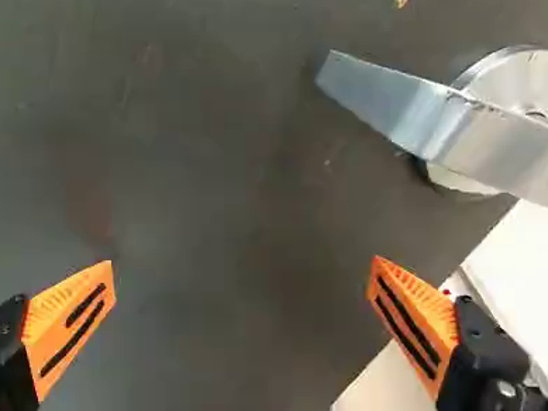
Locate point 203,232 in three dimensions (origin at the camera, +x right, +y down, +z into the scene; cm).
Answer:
(-3.7, 1.4, 17.3)

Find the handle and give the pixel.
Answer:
(492, 135)

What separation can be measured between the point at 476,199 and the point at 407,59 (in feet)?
0.323

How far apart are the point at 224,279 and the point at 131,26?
13.6cm

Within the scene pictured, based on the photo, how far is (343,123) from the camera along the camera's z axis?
0.529 ft

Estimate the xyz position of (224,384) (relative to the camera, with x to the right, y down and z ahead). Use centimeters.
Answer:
(-3.6, 12.8, 24.2)

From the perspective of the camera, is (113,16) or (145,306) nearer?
(113,16)

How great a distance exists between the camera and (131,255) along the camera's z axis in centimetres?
16.8

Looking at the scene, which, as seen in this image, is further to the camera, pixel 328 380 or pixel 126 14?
pixel 328 380

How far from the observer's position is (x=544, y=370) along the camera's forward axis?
20.50 inches

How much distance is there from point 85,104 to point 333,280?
168 millimetres

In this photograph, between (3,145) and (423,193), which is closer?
(3,145)

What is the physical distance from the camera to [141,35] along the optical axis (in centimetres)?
11.9

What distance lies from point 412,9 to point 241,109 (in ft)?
0.268

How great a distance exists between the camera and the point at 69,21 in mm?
110

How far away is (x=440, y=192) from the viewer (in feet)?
0.644

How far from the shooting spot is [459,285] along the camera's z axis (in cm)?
72.4

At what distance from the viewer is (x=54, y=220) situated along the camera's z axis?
0.147 metres
